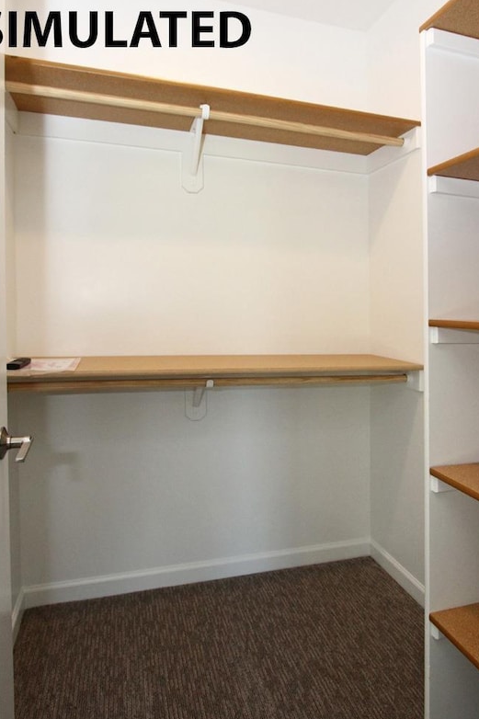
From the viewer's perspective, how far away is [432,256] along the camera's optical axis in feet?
4.13

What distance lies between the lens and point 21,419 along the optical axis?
1.93 metres

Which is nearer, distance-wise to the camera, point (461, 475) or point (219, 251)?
point (461, 475)

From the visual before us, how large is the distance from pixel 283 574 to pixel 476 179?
1875 mm

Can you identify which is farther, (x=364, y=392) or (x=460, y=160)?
(x=364, y=392)

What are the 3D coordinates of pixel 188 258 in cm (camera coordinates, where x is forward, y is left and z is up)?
(210, 23, 46)

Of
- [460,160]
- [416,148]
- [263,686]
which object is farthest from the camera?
[416,148]

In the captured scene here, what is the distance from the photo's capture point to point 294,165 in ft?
7.28

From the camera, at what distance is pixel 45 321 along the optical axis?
194 centimetres

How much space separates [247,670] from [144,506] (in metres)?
0.81

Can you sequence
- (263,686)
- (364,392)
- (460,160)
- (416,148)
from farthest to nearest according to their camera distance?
(364,392)
(416,148)
(263,686)
(460,160)

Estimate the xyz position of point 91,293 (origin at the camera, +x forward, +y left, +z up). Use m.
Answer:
(1.99, 0.64, 0.28)

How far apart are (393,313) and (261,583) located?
1435 millimetres

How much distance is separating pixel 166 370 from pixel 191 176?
0.96 meters

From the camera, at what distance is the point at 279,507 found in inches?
88.7

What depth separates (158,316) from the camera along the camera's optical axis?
207 cm

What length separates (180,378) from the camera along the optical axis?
1758mm

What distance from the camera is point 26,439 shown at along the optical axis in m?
1.00

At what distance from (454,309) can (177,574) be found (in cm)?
169

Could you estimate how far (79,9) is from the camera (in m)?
1.95

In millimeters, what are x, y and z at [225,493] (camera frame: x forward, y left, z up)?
(2181, 67, -655)

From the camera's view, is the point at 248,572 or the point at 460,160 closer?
the point at 460,160

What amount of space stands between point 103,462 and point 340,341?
4.26 feet
